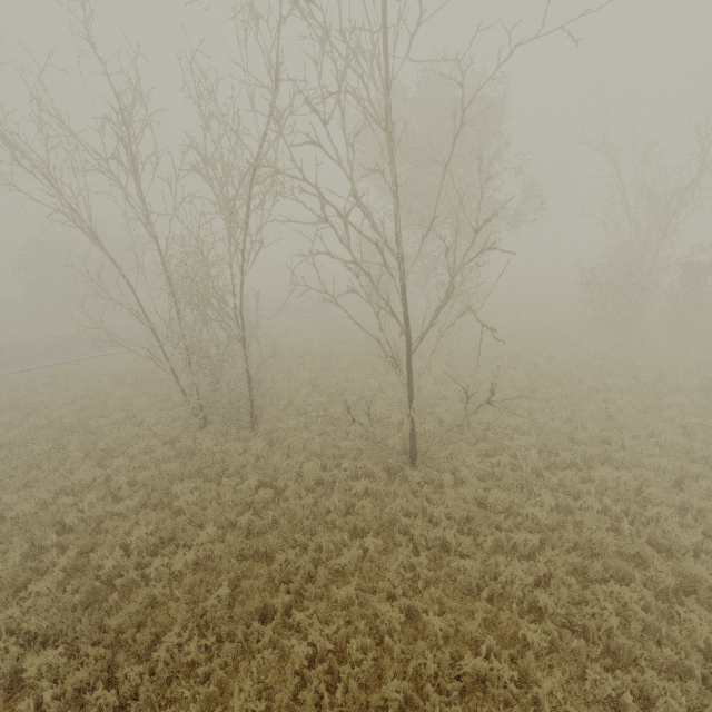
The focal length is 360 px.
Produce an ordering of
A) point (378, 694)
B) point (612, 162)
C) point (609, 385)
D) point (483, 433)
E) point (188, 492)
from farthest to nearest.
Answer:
1. point (612, 162)
2. point (609, 385)
3. point (483, 433)
4. point (188, 492)
5. point (378, 694)

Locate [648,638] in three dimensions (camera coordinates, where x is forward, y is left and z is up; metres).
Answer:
(5.84, -4.79, -4.63)

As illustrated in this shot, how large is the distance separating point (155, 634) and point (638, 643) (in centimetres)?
815

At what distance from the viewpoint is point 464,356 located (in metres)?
17.3

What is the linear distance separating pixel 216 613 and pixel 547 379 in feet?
46.3

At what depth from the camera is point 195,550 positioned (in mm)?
8062

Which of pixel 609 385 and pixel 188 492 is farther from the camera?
pixel 609 385

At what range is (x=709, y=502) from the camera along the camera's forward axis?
826cm

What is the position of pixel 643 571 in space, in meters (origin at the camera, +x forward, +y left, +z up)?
(6.79, -5.48, -4.11)

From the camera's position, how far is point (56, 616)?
672 centimetres

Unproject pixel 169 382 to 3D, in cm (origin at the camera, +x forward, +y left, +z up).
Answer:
(1664, 871, -122)

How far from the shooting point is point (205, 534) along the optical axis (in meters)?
8.02

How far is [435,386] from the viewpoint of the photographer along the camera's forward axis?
14586 millimetres

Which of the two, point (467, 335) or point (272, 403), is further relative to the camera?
point (467, 335)

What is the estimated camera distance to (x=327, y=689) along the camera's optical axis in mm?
5703

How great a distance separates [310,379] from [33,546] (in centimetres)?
967

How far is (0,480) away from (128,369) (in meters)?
8.64

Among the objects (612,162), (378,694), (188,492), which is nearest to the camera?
(378,694)

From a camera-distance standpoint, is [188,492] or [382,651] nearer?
[382,651]

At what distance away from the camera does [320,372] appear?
53.3 ft

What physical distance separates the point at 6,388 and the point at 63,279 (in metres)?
20.5

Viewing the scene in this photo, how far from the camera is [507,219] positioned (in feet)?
62.2
